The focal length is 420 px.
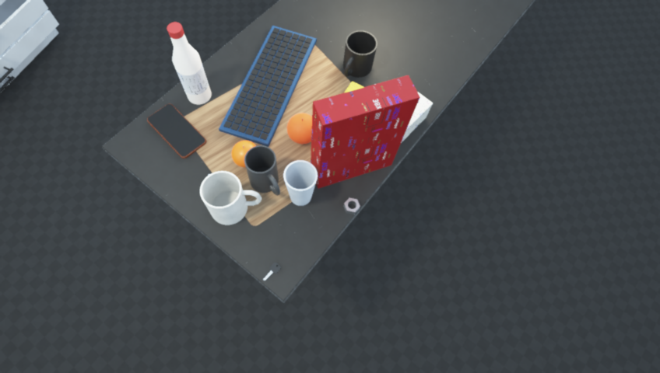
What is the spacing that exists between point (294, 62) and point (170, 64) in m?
0.975

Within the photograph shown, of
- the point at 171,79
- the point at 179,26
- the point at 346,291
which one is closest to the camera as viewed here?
the point at 179,26

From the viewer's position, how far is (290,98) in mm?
1095

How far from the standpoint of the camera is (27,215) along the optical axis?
155.3 centimetres

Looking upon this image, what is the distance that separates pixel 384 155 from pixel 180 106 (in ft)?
1.730

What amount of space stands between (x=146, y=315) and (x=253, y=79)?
0.900 m

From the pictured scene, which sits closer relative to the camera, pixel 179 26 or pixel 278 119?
pixel 179 26

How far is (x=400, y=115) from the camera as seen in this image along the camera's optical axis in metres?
0.816

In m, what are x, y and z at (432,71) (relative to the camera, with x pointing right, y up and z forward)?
(0.281, 0.317, 1.163)

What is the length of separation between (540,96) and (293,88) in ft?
4.365

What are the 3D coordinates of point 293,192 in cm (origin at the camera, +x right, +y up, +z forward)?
(-7.6, -1.2, 89.2)

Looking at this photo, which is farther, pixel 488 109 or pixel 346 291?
pixel 488 109

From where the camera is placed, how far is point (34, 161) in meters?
1.641

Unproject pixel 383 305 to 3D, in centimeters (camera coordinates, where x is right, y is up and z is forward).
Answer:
(18.8, -42.2, 149.6)

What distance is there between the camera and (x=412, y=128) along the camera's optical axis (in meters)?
1.058

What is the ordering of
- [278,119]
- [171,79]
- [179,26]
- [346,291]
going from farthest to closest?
[171,79] → [346,291] → [278,119] → [179,26]

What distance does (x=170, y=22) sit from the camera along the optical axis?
195.9cm

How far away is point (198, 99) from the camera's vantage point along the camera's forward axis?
1.055m

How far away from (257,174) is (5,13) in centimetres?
154.3

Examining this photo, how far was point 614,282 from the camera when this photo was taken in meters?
1.579

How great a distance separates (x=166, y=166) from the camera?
1.001 m

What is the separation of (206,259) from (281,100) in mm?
735

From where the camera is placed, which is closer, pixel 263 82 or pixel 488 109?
pixel 263 82
